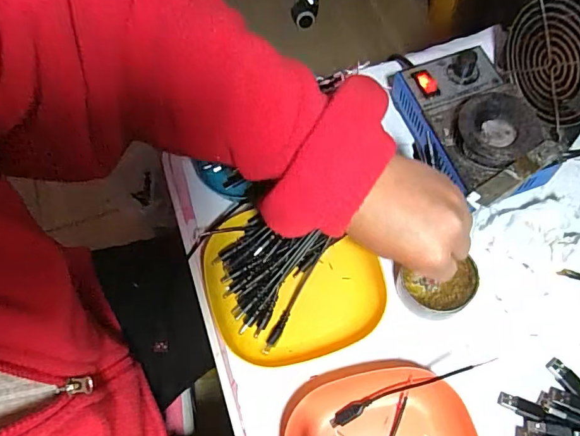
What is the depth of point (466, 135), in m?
0.395
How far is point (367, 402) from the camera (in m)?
0.344
